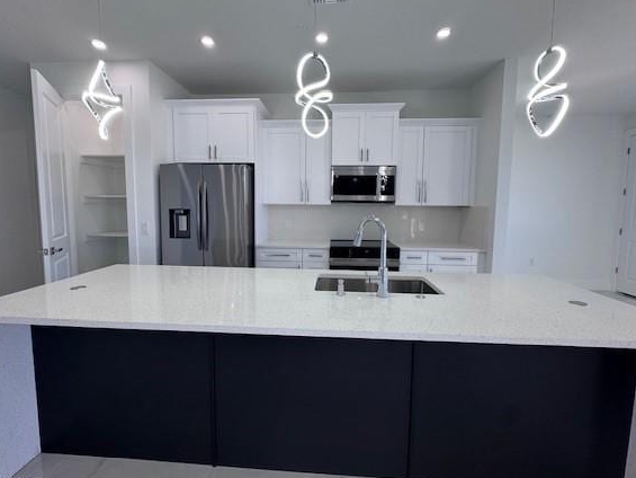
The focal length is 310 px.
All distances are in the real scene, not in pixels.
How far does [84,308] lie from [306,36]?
2.56m

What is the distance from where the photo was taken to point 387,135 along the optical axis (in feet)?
11.6

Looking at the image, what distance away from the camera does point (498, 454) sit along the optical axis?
1.51 meters

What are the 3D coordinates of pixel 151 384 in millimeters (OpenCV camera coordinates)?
(-847, 738, 1600)

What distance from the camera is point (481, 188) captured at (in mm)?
3435

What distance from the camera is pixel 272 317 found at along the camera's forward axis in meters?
1.31

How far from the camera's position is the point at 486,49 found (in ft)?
9.14

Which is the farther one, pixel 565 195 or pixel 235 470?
pixel 565 195

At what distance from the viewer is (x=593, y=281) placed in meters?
5.05

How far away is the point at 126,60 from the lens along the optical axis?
305 cm

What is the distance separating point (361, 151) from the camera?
11.8ft

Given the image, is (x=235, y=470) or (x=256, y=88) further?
(x=256, y=88)

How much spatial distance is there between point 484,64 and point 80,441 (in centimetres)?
432

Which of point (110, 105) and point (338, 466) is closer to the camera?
point (338, 466)

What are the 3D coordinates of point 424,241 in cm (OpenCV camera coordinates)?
(137, 3, 403)

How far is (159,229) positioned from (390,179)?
262 centimetres

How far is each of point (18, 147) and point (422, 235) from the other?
17.5 feet

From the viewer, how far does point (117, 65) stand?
3071mm

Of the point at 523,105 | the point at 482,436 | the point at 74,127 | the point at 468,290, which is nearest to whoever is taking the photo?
the point at 482,436

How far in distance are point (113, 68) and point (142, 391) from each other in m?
3.14

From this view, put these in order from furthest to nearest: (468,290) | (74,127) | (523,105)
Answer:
(523,105) → (74,127) → (468,290)

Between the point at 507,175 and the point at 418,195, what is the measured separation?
917 millimetres

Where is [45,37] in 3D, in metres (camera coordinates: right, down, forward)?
(-2.36, -1.75, 2.61)
